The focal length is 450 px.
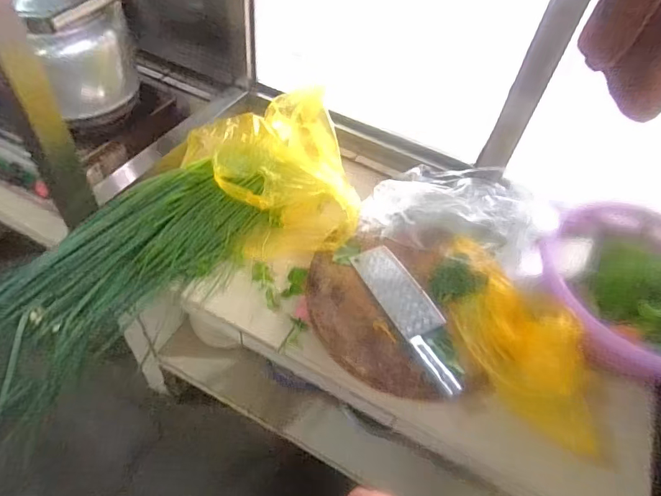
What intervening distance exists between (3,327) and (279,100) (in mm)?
679

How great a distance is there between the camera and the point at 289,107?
1008 millimetres

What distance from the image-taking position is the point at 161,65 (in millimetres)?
1242

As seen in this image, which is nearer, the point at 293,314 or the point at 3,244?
the point at 293,314

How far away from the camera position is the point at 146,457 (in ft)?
4.152

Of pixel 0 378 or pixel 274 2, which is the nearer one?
pixel 0 378

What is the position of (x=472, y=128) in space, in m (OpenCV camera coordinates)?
(0.320, -0.269, 1.014)

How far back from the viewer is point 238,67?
113.0 cm

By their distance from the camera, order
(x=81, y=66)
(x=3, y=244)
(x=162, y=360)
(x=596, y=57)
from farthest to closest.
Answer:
(x=3, y=244)
(x=162, y=360)
(x=81, y=66)
(x=596, y=57)

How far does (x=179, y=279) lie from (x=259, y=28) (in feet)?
2.132

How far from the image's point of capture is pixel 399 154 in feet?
3.552

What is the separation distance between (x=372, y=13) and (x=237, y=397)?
38.62 inches

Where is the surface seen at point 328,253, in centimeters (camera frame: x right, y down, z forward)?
(-0.4, 1.0, 84.3)

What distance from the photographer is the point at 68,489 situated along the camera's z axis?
1212 mm

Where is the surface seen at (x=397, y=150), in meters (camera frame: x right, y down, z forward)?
(0.165, -0.240, 1.104)

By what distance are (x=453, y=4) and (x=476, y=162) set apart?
33.2 cm

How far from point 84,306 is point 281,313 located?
0.336 meters

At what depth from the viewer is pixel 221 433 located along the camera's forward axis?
132.6 cm

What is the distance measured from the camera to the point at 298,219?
3.004ft

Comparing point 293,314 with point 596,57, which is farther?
point 293,314

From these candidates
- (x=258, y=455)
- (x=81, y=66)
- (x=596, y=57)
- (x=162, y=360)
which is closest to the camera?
(x=596, y=57)

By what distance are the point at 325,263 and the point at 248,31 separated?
606mm

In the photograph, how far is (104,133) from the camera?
102.1cm
